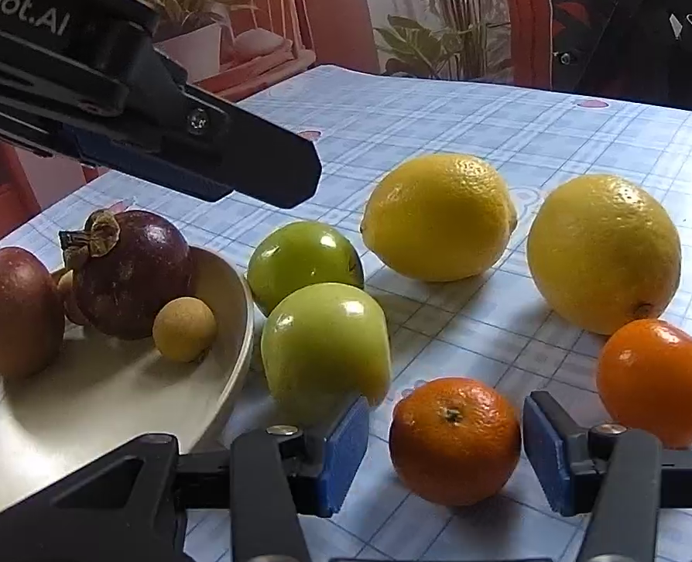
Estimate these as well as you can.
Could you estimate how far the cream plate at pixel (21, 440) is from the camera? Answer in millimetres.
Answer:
227
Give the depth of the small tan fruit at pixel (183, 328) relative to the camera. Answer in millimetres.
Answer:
236
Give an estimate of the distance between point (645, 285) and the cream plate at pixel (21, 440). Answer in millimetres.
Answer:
262
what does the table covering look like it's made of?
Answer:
It looks like fabric or a thin plastic sheet printed with a plaid pattern.
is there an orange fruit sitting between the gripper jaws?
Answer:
Yes, there is
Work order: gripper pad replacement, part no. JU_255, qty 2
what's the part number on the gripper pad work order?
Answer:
The part number is JU_255.
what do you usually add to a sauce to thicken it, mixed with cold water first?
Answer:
Cornstarch
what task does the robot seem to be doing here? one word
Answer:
Grasping
